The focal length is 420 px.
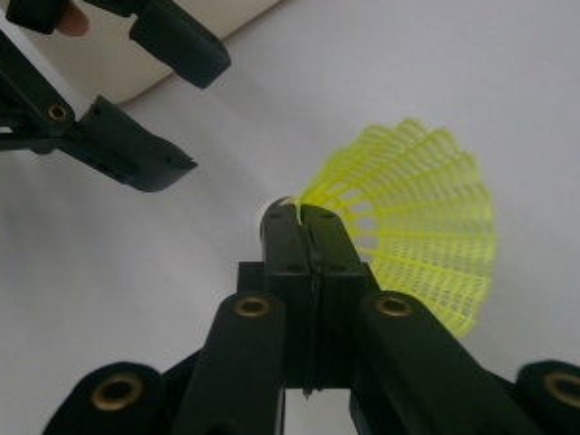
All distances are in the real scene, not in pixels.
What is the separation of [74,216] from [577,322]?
0.843ft

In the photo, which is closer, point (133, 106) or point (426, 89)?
point (426, 89)

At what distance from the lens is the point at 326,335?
0.081 meters

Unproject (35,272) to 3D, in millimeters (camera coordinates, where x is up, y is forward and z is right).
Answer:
(-31, 228, -144)

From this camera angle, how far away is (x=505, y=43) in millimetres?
250

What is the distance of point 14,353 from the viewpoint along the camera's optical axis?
0.207 metres

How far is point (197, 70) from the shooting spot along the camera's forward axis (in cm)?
18.5

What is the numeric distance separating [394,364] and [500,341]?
0.463 feet

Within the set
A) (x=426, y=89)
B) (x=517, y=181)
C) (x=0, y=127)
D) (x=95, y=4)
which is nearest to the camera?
(x=0, y=127)

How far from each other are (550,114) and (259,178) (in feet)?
0.509

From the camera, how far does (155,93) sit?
0.280 meters

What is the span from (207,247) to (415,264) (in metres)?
0.113

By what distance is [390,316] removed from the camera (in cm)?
7.0

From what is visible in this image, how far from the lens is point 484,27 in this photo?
0.259 m

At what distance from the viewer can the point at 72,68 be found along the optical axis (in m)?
0.239

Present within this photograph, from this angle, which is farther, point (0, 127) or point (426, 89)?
point (426, 89)

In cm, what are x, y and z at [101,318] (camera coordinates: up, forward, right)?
(-5.2, 20.9, -9.7)

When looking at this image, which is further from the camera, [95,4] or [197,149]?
[197,149]

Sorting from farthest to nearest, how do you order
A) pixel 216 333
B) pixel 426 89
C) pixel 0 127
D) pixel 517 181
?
pixel 426 89 > pixel 517 181 > pixel 0 127 > pixel 216 333

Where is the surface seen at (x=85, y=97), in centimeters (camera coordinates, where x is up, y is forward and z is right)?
(8.0, 26.6, -13.5)

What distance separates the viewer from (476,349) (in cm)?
17.7

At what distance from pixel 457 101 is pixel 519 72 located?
0.039 meters

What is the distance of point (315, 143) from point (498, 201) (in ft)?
0.320
